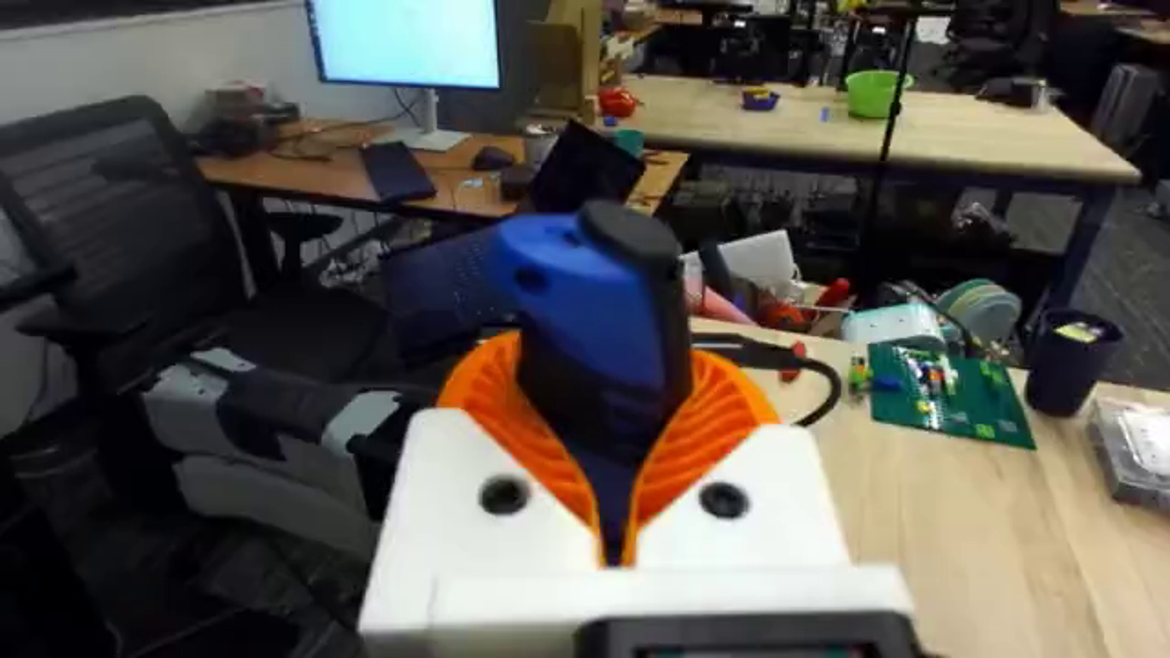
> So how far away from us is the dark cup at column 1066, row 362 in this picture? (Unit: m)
The dark cup at column 1066, row 362 sits 0.712m from the camera.
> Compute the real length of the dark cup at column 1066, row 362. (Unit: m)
From one end to the other, the dark cup at column 1066, row 362 is roughly 0.119m.
